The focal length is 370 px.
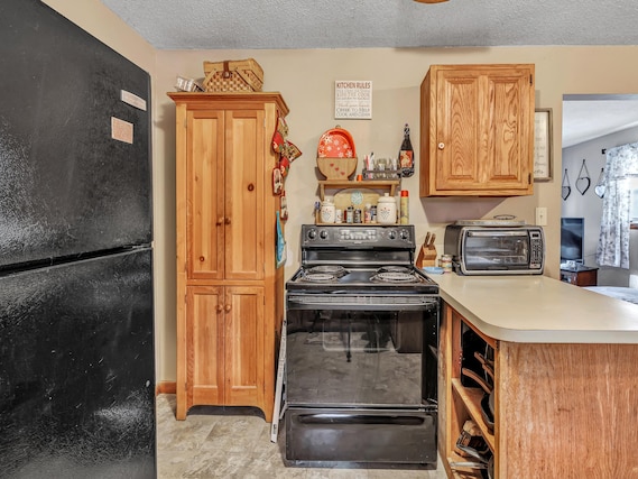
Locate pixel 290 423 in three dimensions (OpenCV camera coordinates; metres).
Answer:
(-0.14, 0.89, 1.82)

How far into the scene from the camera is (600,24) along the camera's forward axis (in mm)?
2169

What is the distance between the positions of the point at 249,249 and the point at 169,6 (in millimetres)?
1394

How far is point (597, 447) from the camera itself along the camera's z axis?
3.94ft

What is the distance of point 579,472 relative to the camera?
3.95 feet

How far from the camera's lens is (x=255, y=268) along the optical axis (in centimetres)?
222

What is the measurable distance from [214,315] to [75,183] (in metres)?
1.64

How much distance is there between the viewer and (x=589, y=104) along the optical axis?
3.73m

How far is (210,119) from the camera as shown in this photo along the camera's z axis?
7.22ft

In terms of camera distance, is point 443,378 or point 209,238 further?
point 209,238

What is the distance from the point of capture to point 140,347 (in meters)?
0.92

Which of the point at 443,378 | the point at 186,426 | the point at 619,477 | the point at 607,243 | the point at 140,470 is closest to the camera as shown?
the point at 140,470

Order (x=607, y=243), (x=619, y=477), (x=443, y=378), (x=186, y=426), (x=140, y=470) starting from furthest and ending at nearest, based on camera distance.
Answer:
1. (x=607, y=243)
2. (x=186, y=426)
3. (x=443, y=378)
4. (x=619, y=477)
5. (x=140, y=470)

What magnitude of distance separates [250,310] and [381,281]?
82 centimetres

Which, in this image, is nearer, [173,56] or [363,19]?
[363,19]

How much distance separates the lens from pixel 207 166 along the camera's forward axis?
2.22 meters

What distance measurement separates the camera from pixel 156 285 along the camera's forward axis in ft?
8.52

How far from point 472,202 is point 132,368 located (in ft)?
7.41

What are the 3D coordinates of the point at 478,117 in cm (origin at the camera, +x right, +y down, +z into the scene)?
(91, -70, 213)

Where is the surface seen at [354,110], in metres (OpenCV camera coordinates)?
(0.24, -0.86, 2.50)

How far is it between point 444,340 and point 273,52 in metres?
2.09

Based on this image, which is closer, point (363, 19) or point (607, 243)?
point (363, 19)

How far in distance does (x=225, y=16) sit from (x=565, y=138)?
5.07 metres
